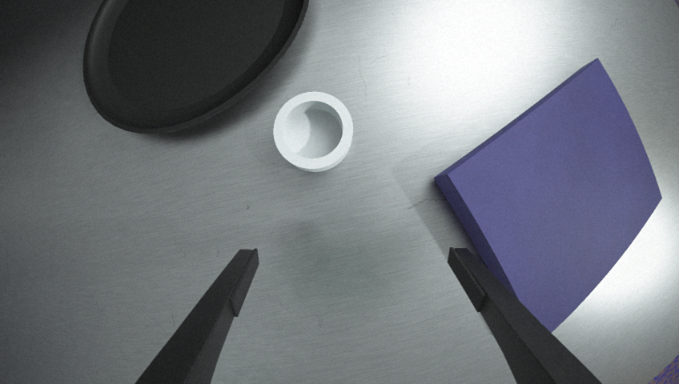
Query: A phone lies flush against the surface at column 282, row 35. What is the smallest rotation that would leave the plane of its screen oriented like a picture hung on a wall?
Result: 64 degrees
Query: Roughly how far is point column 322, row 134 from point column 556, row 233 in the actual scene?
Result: 132 millimeters
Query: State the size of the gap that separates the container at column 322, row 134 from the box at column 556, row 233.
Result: 45 millimeters
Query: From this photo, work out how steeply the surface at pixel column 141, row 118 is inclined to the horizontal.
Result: 27 degrees
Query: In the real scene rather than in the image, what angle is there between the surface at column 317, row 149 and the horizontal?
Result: 0 degrees
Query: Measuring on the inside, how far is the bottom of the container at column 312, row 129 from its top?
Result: 13 millimeters
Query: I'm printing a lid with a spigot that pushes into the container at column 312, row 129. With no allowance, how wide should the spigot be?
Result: 28 millimeters
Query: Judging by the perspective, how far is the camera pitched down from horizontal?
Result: 87 degrees
